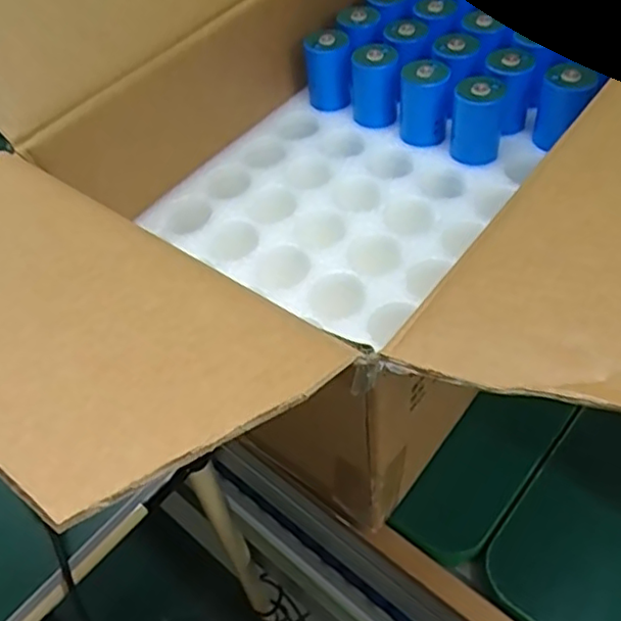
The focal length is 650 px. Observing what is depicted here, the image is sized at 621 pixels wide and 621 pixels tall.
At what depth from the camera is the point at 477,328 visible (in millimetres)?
283

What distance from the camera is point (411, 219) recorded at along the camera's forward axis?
0.509m

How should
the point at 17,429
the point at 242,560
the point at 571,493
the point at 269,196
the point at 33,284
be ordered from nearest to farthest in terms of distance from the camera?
1. the point at 17,429
2. the point at 33,284
3. the point at 571,493
4. the point at 269,196
5. the point at 242,560

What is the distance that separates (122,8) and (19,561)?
17.32 inches

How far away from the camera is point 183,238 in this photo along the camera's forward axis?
0.519 metres

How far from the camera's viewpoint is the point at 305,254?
0.495 metres

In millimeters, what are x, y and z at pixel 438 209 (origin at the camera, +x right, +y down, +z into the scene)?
(102, -80, 515)

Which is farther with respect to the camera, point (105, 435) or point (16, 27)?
point (16, 27)

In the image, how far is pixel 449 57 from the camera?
543 millimetres

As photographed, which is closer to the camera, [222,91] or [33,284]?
[33,284]

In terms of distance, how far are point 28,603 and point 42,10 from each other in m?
0.449

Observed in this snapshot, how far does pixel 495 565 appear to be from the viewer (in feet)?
1.496

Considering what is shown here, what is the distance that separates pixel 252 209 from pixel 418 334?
272 mm

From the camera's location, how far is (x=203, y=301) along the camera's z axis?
0.991ft

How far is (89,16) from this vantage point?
466 millimetres

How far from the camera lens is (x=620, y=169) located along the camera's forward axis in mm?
329

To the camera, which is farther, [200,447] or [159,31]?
[159,31]

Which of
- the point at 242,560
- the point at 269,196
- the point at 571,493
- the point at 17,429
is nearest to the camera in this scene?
the point at 17,429

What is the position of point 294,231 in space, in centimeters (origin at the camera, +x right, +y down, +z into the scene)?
(-1.3, -6.3, 51.4)

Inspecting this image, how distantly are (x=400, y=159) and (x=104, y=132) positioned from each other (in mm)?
245

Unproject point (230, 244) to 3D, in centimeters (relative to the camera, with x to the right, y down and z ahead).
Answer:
(-6.3, -5.2, 50.6)

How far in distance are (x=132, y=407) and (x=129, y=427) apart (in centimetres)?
1.0

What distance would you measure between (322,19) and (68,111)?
0.286 metres
